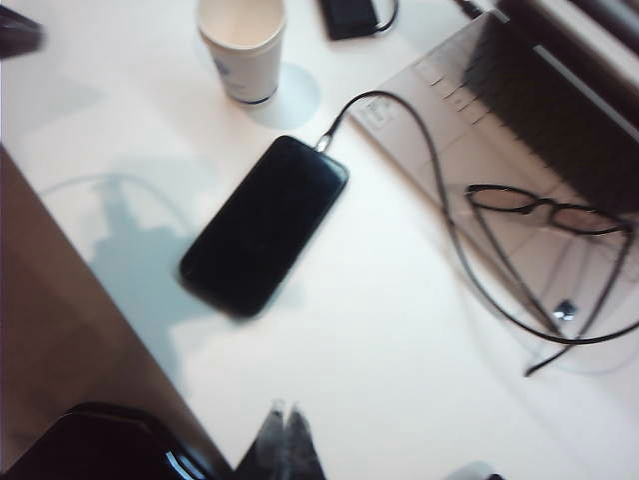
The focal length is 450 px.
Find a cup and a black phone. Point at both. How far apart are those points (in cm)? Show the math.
Cup: pixel (241, 30), depth ≈ 39.0 cm
Black phone: pixel (238, 260), depth ≈ 38.8 cm
Offset in the image plane ≈ 19.6 cm
Depth offset = 39.0 - 38.8 = 0.2 cm
Total distance = √(offset in the image plane² + depth offset²) = √(19.6² + 0.2²) = 19.6 cm
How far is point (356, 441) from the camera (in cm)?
35.7
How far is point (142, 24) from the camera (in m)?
0.474
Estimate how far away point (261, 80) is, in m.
0.404
